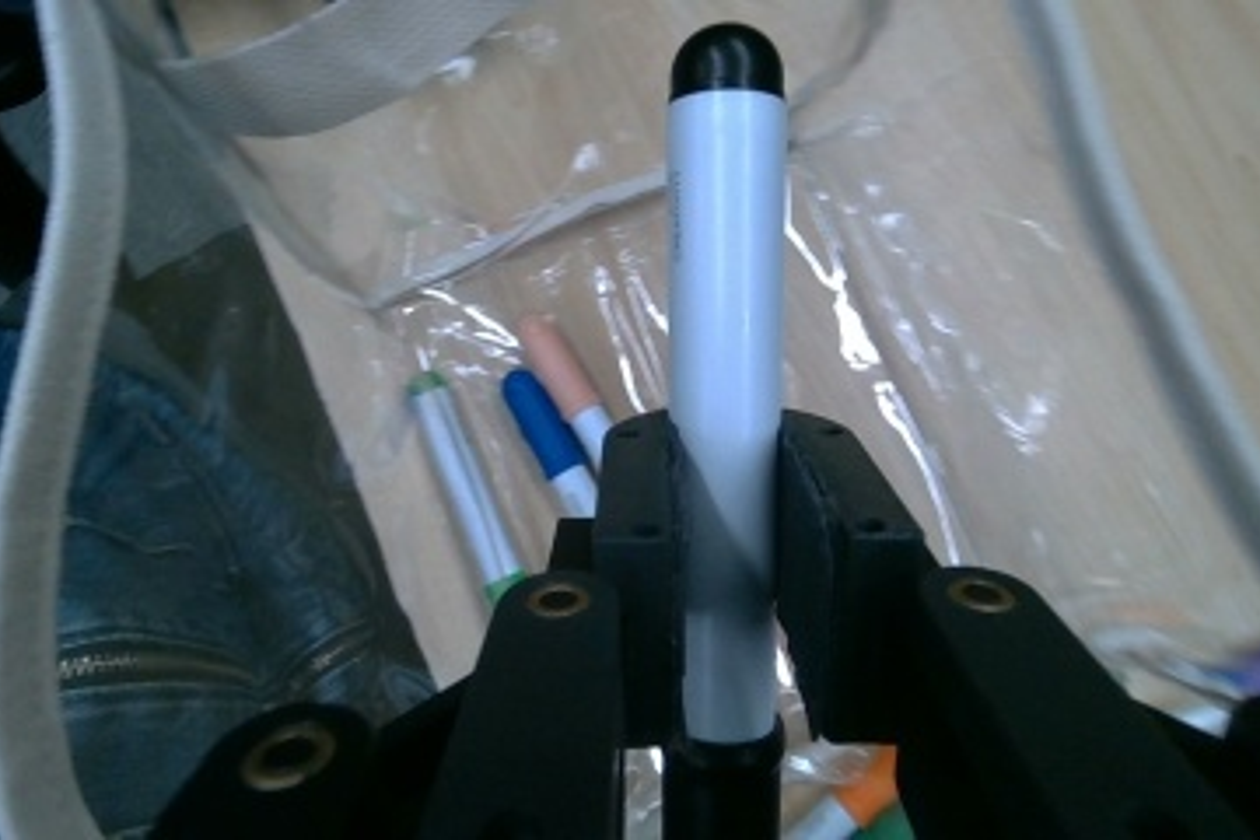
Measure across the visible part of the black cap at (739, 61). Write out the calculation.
True size ≈ 1.3 cm
Edges: (672, 63), (777, 60)
Size in the image = √((777 − 672)² + (63 − 60)²) = 105 px
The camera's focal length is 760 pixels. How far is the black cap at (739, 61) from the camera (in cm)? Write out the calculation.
Distance = focal length × true size / size in the image = 760 × 1.3 / 105 = 9.4 cm
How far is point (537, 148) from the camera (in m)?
0.338
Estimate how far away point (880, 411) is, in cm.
32.2
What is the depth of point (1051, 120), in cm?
34.4
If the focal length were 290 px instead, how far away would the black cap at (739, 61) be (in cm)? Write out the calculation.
Distance = focal length × true size / size in the image = 290 × 1.3 / 105 = 3.6 cm
